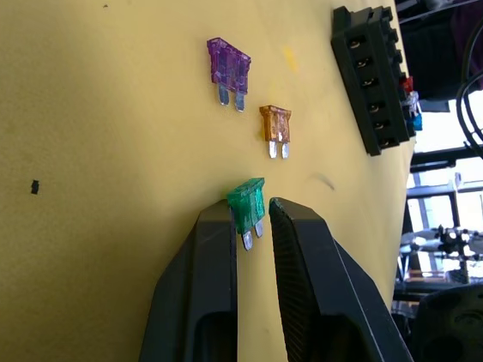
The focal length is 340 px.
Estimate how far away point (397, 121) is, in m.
0.240
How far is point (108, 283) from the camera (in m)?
0.071
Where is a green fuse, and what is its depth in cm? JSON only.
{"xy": [247, 205], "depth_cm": 9.8}
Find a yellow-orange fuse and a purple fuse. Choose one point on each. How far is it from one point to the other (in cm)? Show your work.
Yellow-orange fuse: at (275, 124), depth: about 13.5 cm
Purple fuse: at (230, 64), depth: about 11.1 cm
Offset across the image: about 2.5 cm
Depth offset = 13.5 - 11.1 = 2.4 cm
Total distance = sqrt(offset across the image^2 + depth offset^2) = sqrt(2.5^2 + 2.4^2) = 3.5 cm
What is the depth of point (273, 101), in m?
0.143
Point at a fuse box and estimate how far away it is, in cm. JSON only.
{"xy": [371, 82], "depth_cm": 23.0}
